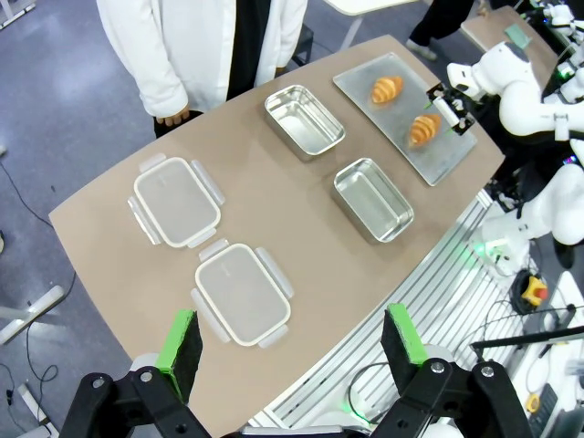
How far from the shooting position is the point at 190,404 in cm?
54.6

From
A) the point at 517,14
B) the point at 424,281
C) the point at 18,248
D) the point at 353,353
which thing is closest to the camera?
the point at 353,353

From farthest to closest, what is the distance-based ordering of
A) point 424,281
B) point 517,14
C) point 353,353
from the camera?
1. point 517,14
2. point 424,281
3. point 353,353

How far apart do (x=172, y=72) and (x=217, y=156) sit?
0.731ft

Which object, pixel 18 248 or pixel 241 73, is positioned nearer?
pixel 241 73

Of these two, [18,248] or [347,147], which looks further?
[18,248]

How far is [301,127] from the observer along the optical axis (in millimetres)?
796

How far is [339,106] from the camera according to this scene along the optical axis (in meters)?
0.849

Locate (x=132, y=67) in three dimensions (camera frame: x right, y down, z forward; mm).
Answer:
(-340, -335, 596)

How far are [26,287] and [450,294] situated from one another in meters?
1.858

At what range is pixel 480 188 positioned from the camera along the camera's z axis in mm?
878

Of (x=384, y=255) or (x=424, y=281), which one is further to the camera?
(x=424, y=281)

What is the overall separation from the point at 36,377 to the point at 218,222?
1452 millimetres

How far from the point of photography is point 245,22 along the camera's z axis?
65.1 centimetres

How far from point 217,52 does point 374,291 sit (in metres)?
0.626

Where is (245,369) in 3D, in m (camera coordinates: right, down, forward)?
(-0.088, 0.279, 0.591)

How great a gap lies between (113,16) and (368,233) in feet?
2.270

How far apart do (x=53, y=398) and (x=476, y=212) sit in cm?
203.1

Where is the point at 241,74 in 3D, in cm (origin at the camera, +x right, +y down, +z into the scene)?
(-13.2, -39.1, 80.0)

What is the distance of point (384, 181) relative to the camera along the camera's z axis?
74.7 centimetres

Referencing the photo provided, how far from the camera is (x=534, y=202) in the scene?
787 mm

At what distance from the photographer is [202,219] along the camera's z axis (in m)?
0.664

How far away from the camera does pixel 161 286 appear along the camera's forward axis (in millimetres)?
607
